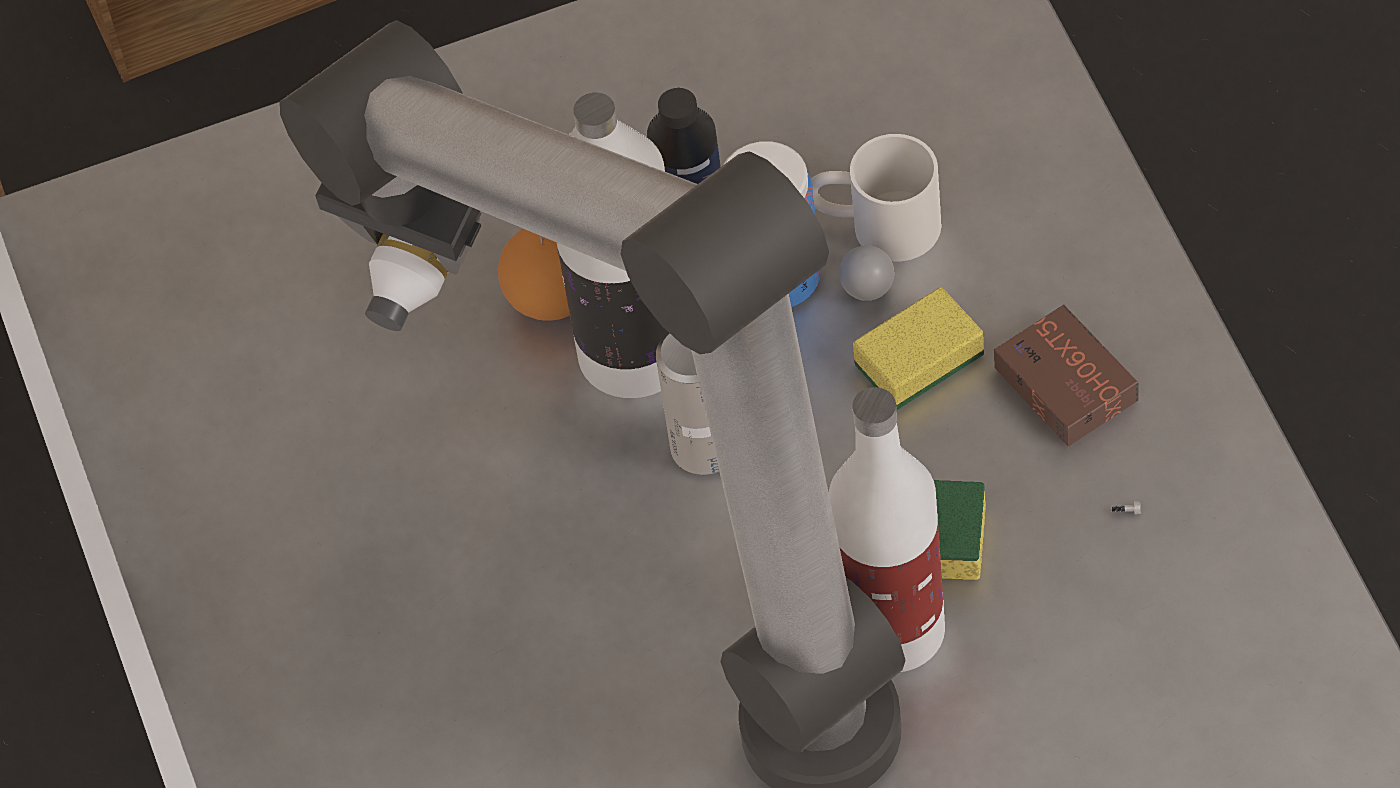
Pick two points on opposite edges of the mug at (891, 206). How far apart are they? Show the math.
Physical size ≈ 9.5 cm
Opposite edges: (856, 152), (922, 254)
Size in the image = √((922 − 856)² + (254 − 152)²) = 121 px
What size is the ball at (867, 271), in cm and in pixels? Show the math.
Physical size ≈ 4.2 cm
Opposite edges: (847, 292), (885, 254)
Size in the image = √((885 − 847)² + (292 − 254)²) = 54 px
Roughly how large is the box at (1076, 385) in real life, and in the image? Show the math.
Physical size ≈ 9.6 cm
Opposite edges: (1024, 330), (1108, 419)
Size in the image = √((1108 − 1024)² + (419 − 330)²) = 122 px
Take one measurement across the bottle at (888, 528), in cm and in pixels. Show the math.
Physical size ≈ 7.1 cm
Opposite edges: (838, 539), (937, 519)
Size in the image = √((937 − 838)² + (539 − 519)²) = 101 px
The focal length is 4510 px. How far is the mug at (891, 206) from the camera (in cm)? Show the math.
Depth = focal length × physical size ÷ size in the image = 4510 × 9.5 ÷ 121 = 354.1 cm
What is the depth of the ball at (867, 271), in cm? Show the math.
Depth = focal length × physical size ÷ size in the image = 4510 × 4.2 ÷ 54 = 350.8 cm
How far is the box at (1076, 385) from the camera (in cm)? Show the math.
Depth = focal length × physical size ÷ size in the image = 4510 × 9.6 ÷ 122 = 354.9 cm
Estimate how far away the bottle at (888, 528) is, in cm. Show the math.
Depth = focal length × physical size ÷ size in the image = 4510 × 7.1 ÷ 101 = 317.0 cm
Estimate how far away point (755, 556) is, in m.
3.063
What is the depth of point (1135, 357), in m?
3.461
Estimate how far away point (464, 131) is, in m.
3.004
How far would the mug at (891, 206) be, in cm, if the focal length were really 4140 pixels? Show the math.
Depth = focal length × physical size ÷ size in the image = 4140 × 9.5 ÷ 121 = 325.0 cm
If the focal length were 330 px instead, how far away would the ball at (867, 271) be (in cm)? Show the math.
Depth = focal length × physical size ÷ size in the image = 330 × 4.2 ÷ 54 = 25.7 cm
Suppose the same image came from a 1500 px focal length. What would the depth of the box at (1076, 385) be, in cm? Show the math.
Depth = focal length × physical size ÷ size in the image = 1500 × 9.6 ÷ 122 = 118.0 cm
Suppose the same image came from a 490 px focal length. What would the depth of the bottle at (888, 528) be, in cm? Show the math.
Depth = focal length × physical size ÷ size in the image = 490 × 7.1 ÷ 101 = 34.4 cm
